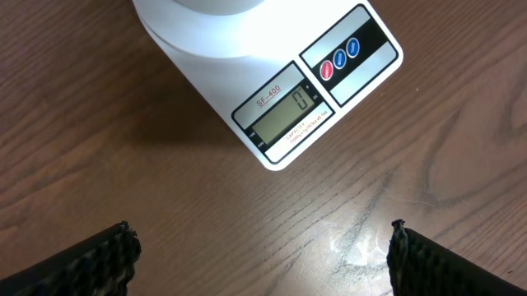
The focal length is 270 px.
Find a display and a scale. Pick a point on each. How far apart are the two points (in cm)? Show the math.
Display: pixel (295, 105), depth ≈ 21.7 cm
Scale: pixel (284, 60), depth ≈ 21.3 cm
Difference across the image ≈ 3.7 cm
Depth difference = 21.7 − 21.3 = 0.4 cm
Distance = √(difference across the image² + depth difference²) = √(3.7² + 0.4²) = 3.7 cm
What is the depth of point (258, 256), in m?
0.234
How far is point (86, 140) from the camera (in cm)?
23.0
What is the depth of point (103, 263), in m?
0.079
